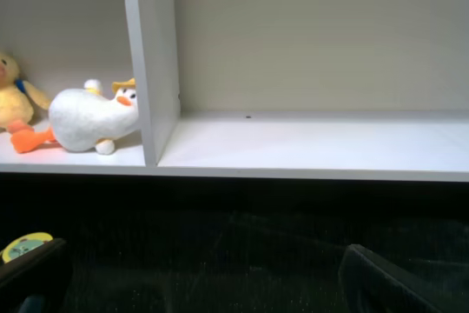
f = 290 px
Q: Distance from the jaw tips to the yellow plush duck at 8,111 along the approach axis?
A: 308 millimeters
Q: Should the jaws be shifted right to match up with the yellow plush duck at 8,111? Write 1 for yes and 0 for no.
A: 0
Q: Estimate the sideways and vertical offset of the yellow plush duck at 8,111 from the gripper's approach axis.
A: 288 millimeters to the left, then 57 millimeters down
